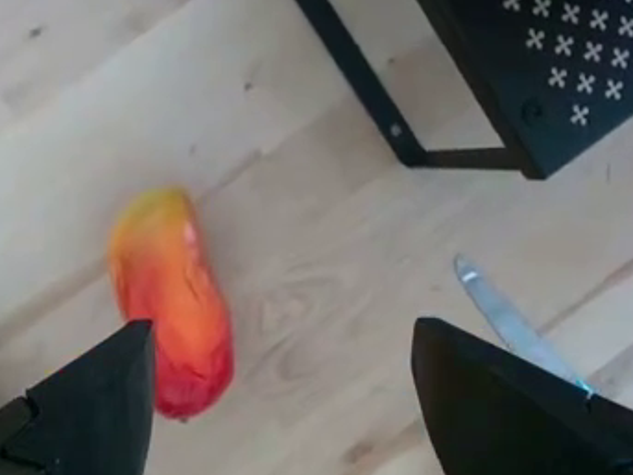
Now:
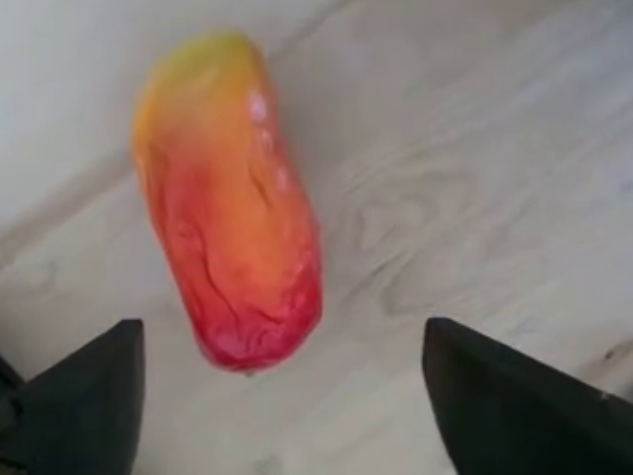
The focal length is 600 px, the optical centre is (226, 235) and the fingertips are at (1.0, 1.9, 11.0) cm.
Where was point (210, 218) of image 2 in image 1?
[158, 304]
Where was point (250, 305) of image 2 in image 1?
[184, 365]
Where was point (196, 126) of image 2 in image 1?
[150, 245]
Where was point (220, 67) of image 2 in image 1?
[165, 209]
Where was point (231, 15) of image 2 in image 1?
[172, 175]
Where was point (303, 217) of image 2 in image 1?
[219, 305]
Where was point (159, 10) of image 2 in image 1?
[125, 170]
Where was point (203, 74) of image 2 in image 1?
[155, 213]
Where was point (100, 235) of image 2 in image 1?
[76, 322]
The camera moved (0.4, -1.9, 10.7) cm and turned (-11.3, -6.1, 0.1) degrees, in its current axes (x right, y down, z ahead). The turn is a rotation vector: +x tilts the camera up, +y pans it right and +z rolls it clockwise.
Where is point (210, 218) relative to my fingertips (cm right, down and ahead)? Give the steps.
Same point in image 1: (158, 304)
Lens distortion: small
Corrected for the turn = (158, 304) rotated by (11.3, 6.1, -0.1) degrees = (223, 185)
Shift in y = 185 - 218 = -33 px
Pixels from centre = 185 - 235 = -50 px
Depth = (focal length * move down - pixels from centre * move ahead) / shift = (600 * (-1.9) - (-50) * 10.7) / (-33) = (-1140 - (-535)) / (-33) = -605 / (-33) = 18.3 cm
Right of the camera = (x - centre x) * depth / focal length = (210 - 226) * 18.3 / 600 = -0.5 cm
Down from the camera = (y - centre y) * depth / focal length = (218 - 235) * 18.3 / 600 = -0.5 cm
From the fingertips = (right, down, depth) - fingertips = (-0.5, -0.5, 18.3) - (1.0, 1.9, 11.0) = (-1.5, -2.4, 7.3) cm
Would the fingertips close on that exact spot? no
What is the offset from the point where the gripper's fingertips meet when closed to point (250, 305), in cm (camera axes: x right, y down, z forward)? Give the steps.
Same point in image 1: (184, 365)
Lens distortion: small
Corrected for the turn = (184, 365) rotated by (11.3, 6.1, -0.1) degrees = (249, 244)
Shift in y = 244 - 305 = -61 px
Pixels from centre = 244 - 235 = 9 px
Depth = (focal length * move down - pixels from centre * move ahead) / shift = (600 * (-1.9) - 9 * 10.7) / (-61) = (-1140 - 96.3) / (-61) = -1236.3 / (-61) = 20.3 cm
Right of the camera = (x - centre x) * depth / focal length = (250 - 226) * 20.3 / 600 = 0.8 cm
Down from the camera = (y - centre y) * depth / focal length = (305 - 235) * 20.3 / 600 = 2.4 cm
From the fingertips = (right, down, depth) - fingertips = (0.8, 2.4, 20.3) - (1.0, 1.9, 11.0) = (-0.2, 0.5, 9.3) cm
Would the fingertips close on that exact spot? no
